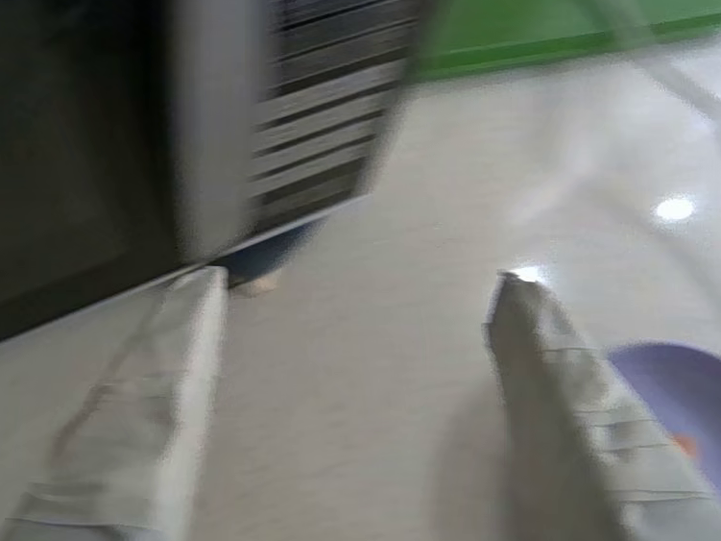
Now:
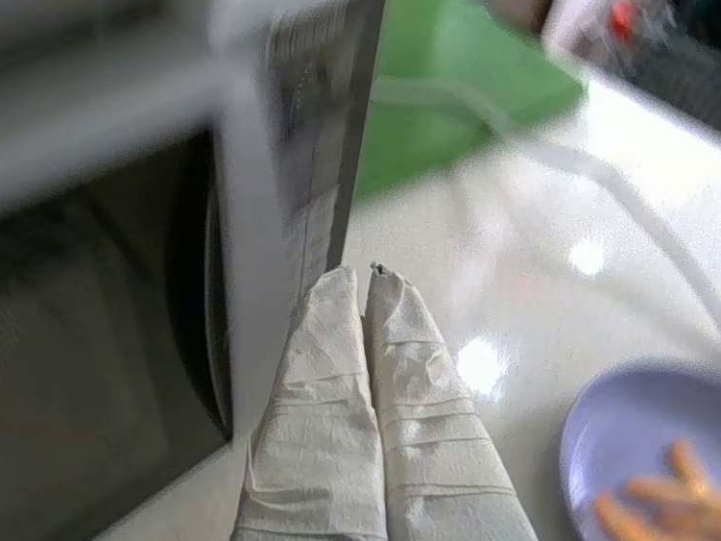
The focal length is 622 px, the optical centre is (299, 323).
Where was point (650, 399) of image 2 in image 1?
[673, 382]
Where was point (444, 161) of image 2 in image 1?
[549, 62]
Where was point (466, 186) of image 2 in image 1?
[566, 96]
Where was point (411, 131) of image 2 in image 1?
[529, 13]
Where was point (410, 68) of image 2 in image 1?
out of view
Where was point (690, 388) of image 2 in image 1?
out of view
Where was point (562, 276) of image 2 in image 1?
[633, 226]
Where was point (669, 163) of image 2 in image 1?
out of view
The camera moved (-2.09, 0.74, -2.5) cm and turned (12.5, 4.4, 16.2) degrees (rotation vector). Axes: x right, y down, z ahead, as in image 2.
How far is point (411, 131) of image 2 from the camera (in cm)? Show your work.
In image 1: (529, 13)
Lens distortion: small
Corrected for the turn = (529, 13) rotated by (-12.5, -4.4, -16.2) degrees = (393, 132)
Parallax in x = 393 - 411 = -18 px
Pixels from centre = 393 - 299 = 94 px
Depth = (focal length * move right - pixels from centre * move ahead) / parallax = (622 * (-2.09) - 94 * (-2.5)) / (-18) = (-1299.98 - (-235)) / (-18) = -1064.98 / (-18) = 59.2 cm
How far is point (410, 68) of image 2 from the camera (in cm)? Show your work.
In image 1: out of view, so can't triangulate
Estimated depth: about 65.4 cm
